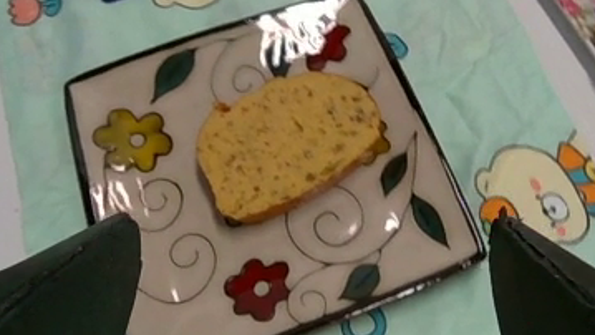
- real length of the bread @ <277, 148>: 0.112 m
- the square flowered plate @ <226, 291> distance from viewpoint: 0.372 m
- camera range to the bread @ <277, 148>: 0.387 m
